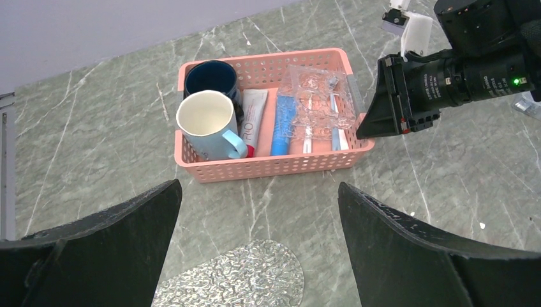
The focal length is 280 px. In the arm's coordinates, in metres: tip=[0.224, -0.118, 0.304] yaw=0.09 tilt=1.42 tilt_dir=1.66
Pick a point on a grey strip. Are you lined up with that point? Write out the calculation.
Grey strip: at (252, 276)
Where the gripper would land if lowered vertically: (265, 268)
Error right in the image ≈ -0.018 m
Error up in the image ≈ -0.010 m
Image right, in the arm's axes = (cos(yaw), sin(yaw)) = (cos(0.09), sin(0.09)) = (0.996, 0.090)
Image up, in the arm's axes = (-sin(yaw), cos(yaw)) = (-0.090, 0.996)
Move = error right × image right + error up × image up = -0.018 × (0.996, 0.090) + (-0.010) × (-0.090, 0.996) = (-0.017, -0.012) m
New position = tip + move = (0.224, -0.118) + (-0.017, -0.012) = (0.207, -0.130) m
Distance to move = √((-0.017)² + (-0.012)²) = 0.021 m
Lined up (within 0.02 m)? 0.021 ≥ 0.02, so no
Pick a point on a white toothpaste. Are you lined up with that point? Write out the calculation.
White toothpaste: at (254, 99)
Where the gripper would land if lowered vertically: (265, 268)
Error right in the image ≈ -0.027 m
Error up in the image ≈ 0.305 m
Image right, in the arm's axes = (cos(yaw), sin(yaw)) = (cos(0.09), sin(0.09)) = (0.996, 0.090)
Image up, in the arm's axes = (-sin(yaw), cos(yaw)) = (-0.090, 0.996)
Move = error right × image right + error up × image up = -0.027 × (0.996, 0.090) + 0.305 × (-0.090, 0.996) = (-0.054, 0.301) m
New position = tip + move = (0.224, -0.118) + (-0.054, 0.301) = (0.170, 0.183) m
Distance to move = √((-0.054)² + 0.301²) = 0.306 m
Lined up (within 0.02 m)? 0.306 ≥ 0.02, so no
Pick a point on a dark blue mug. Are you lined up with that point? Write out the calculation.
Dark blue mug: at (213, 75)
Where the gripper would land if lowered vertically: (265, 268)
Error right in the image ≈ -0.097 m
Error up in the image ≈ 0.312 m
Image right, in the arm's axes = (cos(yaw), sin(yaw)) = (cos(0.09), sin(0.09)) = (0.996, 0.090)
Image up, in the arm's axes = (-sin(yaw), cos(yaw)) = (-0.090, 0.996)
Move = error right × image right + error up × image up = -0.097 × (0.996, 0.090) + 0.312 × (-0.090, 0.996) = (-0.125, 0.302) m
New position = tip + move = (0.224, -0.118) + (-0.125, 0.302) = (0.099, 0.184) m
Distance to move = √((-0.125)² + 0.302²) = 0.327 m
Lined up (within 0.02 m)? 0.327 ≥ 0.02, so no
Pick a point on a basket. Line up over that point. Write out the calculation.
Basket: at (259, 70)
Where the gripper would land if lowered vertically: (265, 268)
Error right in the image ≈ -0.015 m
Error up in the image ≈ 0.337 m
Image right, in the arm's axes = (cos(yaw), sin(yaw)) = (cos(0.09), sin(0.09)) = (0.996, 0.090)
Image up, in the arm's axes = (-sin(yaw), cos(yaw)) = (-0.090, 0.996)
Move = error right × image right + error up × image up = -0.015 × (0.996, 0.090) + 0.337 × (-0.090, 0.996) = (-0.045, 0.334) m
New position = tip + move = (0.224, -0.118) + (-0.045, 0.334) = (0.179, 0.216) m
Distance to move = √((-0.045)² + 0.334²) = 0.337 m
Lined up before the move (within 0.02 m)? 0.337 ≥ 0.02, so no
